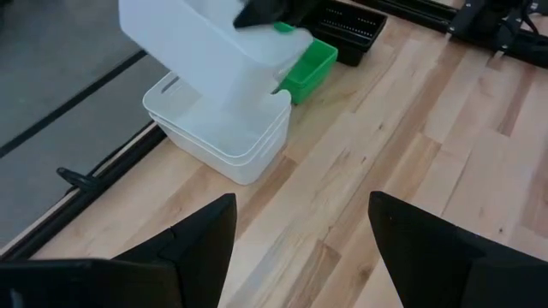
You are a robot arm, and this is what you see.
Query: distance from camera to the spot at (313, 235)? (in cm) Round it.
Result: The depth is 41 centimeters.
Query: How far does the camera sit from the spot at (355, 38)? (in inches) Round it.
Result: Roughly 23 inches from the viewpoint.
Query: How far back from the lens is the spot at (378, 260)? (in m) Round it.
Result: Roughly 0.39 meters.
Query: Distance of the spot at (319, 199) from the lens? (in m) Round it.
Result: 0.43 meters from the camera.
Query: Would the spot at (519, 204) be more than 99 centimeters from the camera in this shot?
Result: No.
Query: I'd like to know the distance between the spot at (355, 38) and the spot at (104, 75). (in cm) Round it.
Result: That's roughly 181 centimeters.
